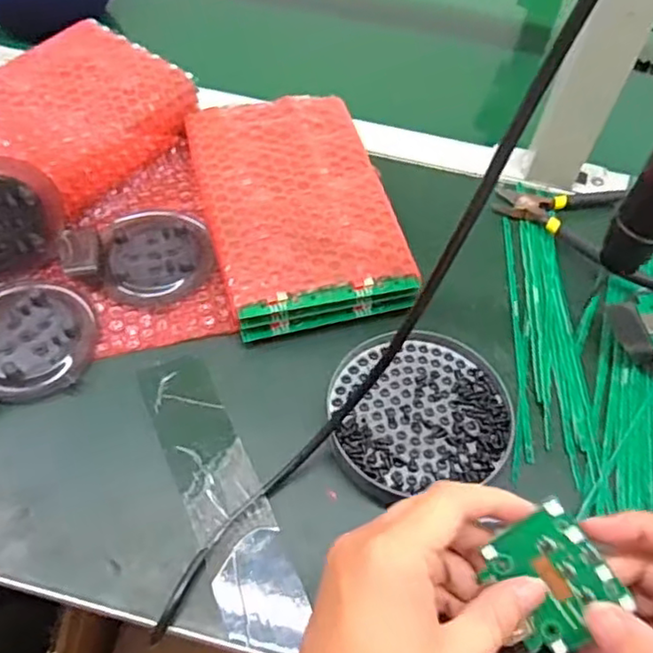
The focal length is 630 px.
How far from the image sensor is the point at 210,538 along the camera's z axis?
13.82 inches

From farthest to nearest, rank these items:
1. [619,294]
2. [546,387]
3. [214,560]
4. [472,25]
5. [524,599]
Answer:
[472,25], [619,294], [546,387], [214,560], [524,599]

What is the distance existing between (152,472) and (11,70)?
0.341 m

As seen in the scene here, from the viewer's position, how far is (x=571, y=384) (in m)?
0.433

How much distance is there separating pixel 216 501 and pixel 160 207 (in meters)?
0.242

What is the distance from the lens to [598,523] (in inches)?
11.88

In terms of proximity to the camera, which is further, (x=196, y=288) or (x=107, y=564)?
(x=196, y=288)

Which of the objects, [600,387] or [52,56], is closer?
[600,387]

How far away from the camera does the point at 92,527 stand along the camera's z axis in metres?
0.359

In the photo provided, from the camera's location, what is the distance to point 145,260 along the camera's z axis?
0.462m

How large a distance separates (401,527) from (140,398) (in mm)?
207

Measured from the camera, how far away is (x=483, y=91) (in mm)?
1017

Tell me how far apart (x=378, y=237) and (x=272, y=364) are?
117mm

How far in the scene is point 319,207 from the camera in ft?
1.506

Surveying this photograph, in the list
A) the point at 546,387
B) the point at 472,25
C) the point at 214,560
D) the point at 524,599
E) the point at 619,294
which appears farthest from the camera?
the point at 472,25

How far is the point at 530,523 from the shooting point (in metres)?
0.301

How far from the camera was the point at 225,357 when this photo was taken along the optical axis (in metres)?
0.424

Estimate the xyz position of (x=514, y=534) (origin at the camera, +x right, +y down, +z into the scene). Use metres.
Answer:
(0.089, 0.099, 0.301)

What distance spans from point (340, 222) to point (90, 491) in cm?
24.1

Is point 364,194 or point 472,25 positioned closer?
point 364,194

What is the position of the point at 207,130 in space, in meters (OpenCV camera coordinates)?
(-0.094, -0.154, 0.500)

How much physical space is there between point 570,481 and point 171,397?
256 mm

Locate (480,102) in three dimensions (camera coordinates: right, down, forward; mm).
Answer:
(251, -365, 1033)
